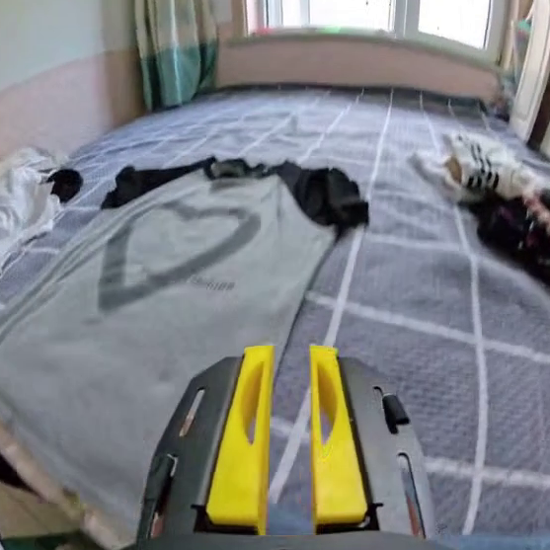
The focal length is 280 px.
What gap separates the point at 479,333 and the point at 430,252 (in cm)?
16.2

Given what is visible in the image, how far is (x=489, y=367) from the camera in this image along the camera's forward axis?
0.869ft

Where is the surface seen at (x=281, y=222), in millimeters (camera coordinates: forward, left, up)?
(505, -12, 95)

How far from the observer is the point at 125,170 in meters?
0.712

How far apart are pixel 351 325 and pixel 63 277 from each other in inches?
20.71

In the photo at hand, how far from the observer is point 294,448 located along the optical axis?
229 mm

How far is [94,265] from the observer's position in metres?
0.476

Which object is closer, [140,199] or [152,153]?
[140,199]

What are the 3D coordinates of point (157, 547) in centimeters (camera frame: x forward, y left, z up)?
(3.5, 2.7, -5.2)

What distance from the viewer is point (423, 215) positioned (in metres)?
0.507

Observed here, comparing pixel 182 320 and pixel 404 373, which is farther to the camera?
pixel 182 320

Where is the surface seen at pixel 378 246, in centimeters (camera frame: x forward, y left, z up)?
(44.4, -16.9, 5.3)

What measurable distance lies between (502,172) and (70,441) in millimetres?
892

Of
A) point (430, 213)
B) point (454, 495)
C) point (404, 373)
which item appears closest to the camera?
point (454, 495)

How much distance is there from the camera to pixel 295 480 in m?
0.204

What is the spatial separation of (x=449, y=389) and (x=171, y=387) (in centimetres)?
32.1

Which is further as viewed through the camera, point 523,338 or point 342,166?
point 342,166

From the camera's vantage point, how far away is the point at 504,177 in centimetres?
47.3

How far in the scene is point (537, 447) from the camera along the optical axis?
17.3 centimetres

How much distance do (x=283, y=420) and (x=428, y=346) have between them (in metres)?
0.198

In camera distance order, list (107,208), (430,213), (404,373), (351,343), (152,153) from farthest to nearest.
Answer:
(152,153) > (107,208) > (430,213) > (351,343) > (404,373)

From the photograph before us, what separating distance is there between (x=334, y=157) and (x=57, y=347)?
762mm

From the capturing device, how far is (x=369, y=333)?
0.322 m
